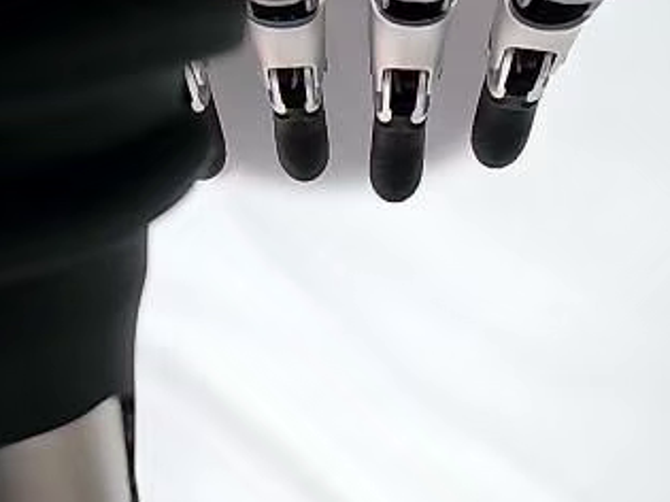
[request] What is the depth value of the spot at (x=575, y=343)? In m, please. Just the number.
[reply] 0.323
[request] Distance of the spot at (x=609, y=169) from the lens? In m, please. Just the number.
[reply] 0.278
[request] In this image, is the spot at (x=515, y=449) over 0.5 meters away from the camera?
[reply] no
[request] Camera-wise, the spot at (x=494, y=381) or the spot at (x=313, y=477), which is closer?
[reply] spot at (x=494, y=381)
